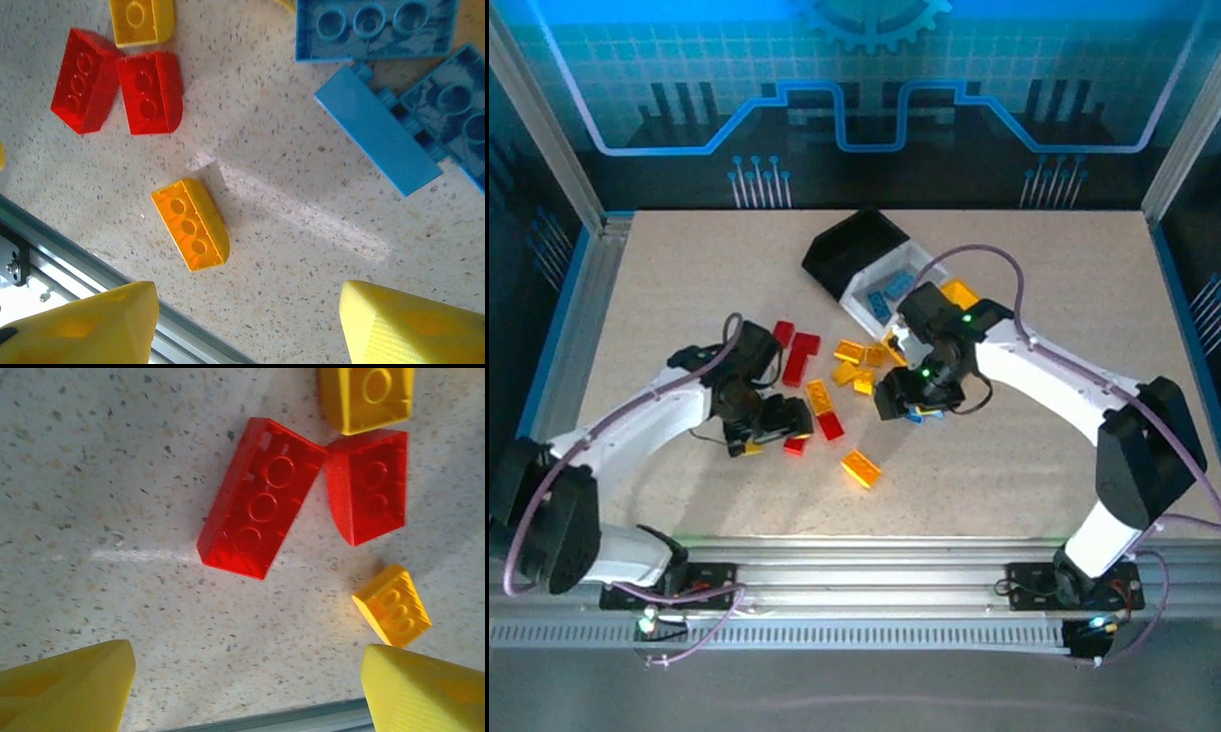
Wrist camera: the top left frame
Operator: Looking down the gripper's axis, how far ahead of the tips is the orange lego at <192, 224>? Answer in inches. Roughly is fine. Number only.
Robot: 4
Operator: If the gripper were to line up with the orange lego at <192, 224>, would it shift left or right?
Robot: left
